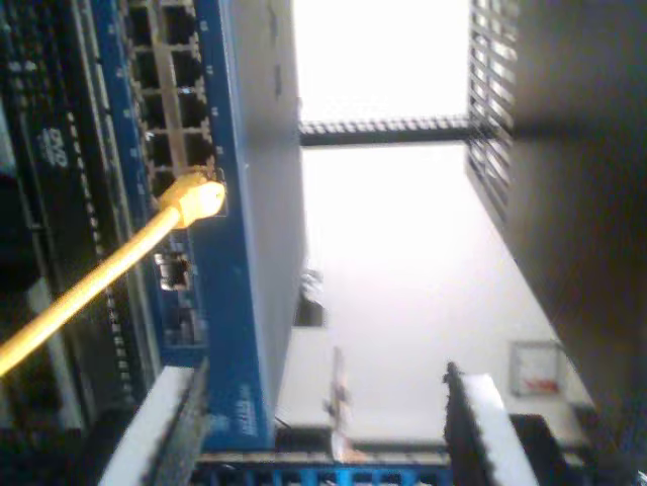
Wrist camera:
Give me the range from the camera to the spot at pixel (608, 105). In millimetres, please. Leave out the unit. 274
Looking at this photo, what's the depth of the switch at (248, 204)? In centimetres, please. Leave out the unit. 23.0
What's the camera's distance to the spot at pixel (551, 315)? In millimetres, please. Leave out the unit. 360
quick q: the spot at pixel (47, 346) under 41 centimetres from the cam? Yes
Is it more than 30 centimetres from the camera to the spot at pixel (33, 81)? No
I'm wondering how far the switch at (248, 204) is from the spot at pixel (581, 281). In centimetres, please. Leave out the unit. 18.0
